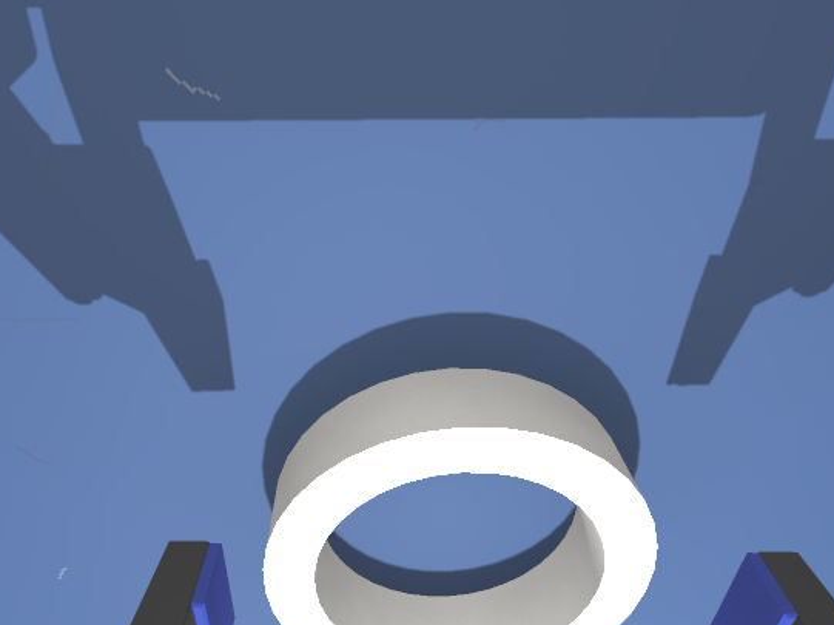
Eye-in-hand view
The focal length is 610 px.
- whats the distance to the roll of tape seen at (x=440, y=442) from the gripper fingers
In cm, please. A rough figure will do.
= 3
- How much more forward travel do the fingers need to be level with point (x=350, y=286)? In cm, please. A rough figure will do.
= 5
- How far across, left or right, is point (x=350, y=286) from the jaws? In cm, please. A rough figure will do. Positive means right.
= -3
